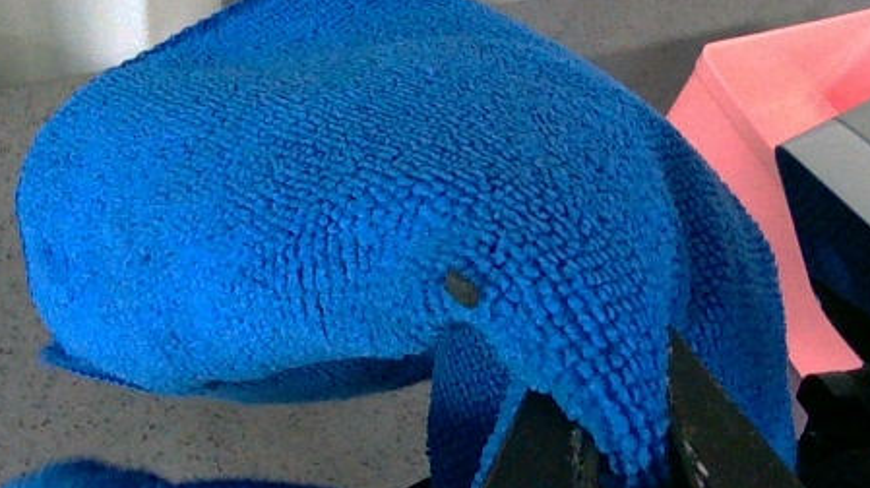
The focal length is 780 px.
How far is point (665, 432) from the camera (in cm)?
7.6
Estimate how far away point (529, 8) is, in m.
0.635
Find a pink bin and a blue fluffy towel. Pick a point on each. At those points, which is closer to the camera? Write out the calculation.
Pink bin: pixel (723, 121), depth ≈ 50.8 cm
Blue fluffy towel: pixel (357, 186), depth ≈ 9.2 cm
Comparison: 9.2 < 50.8
Closer: blue fluffy towel
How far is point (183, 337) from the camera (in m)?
0.109
